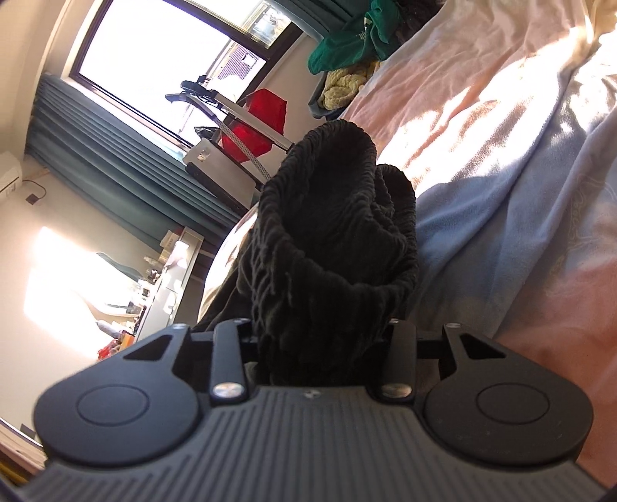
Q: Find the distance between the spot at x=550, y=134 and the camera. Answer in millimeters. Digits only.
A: 168
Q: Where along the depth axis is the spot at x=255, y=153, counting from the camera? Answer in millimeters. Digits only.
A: 1329
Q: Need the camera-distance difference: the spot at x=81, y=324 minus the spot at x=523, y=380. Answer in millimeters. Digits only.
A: 1146
